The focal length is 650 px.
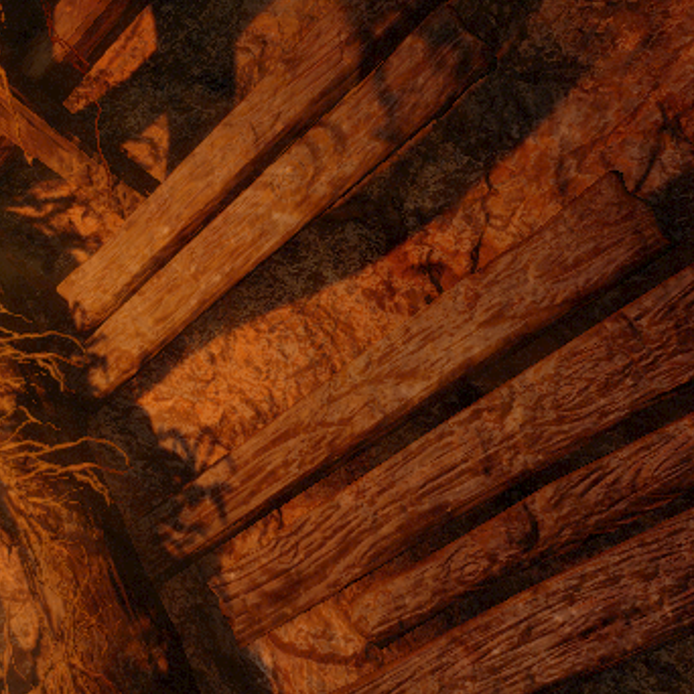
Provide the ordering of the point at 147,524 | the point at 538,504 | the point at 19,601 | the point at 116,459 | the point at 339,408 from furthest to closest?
the point at 19,601 → the point at 116,459 → the point at 147,524 → the point at 339,408 → the point at 538,504

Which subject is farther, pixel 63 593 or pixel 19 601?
pixel 19 601

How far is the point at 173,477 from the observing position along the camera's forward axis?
2513 mm

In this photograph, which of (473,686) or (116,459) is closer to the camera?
(473,686)

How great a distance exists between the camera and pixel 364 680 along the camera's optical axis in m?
2.10

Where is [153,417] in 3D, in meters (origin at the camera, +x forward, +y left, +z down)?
(2.55, 0.78, 0.27)

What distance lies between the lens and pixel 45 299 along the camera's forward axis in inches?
109

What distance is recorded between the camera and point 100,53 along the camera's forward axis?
2.29m

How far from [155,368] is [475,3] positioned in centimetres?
181

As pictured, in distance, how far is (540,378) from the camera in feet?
6.09

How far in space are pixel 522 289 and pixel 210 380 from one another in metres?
1.20

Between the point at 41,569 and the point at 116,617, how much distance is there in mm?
298

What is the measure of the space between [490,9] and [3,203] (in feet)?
7.06

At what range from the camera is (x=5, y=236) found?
2.75 meters

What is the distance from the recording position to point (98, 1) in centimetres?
212

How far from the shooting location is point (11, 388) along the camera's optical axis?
2.29 meters

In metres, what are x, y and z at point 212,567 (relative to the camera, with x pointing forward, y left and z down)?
(2.43, 0.51, 0.80)

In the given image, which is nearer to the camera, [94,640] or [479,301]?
[479,301]

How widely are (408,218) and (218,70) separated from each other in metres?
1.14

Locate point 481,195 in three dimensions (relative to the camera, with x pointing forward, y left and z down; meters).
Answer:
(2.25, -0.45, -0.53)

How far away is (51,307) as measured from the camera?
9.06 ft

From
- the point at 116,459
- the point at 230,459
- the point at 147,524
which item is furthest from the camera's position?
the point at 116,459

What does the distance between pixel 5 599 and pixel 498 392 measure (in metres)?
2.56
